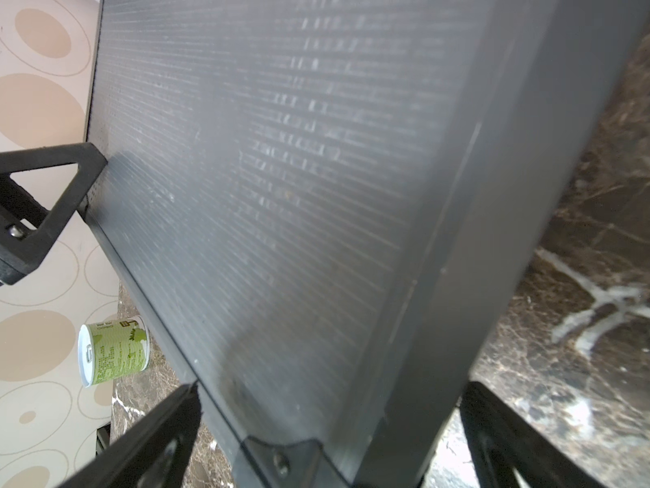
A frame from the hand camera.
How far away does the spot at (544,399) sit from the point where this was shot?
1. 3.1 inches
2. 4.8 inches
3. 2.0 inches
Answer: 2. 4.8 inches
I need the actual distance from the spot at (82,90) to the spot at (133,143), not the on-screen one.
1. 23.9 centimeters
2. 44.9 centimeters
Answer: 2. 44.9 centimeters
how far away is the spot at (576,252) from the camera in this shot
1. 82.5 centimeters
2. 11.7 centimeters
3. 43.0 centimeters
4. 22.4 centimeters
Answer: 2. 11.7 centimeters
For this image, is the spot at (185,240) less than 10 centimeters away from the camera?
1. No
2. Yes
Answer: 1. No
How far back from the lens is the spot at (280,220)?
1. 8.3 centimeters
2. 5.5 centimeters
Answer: 1. 8.3 centimeters
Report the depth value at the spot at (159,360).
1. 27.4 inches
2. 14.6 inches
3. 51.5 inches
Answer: 2. 14.6 inches
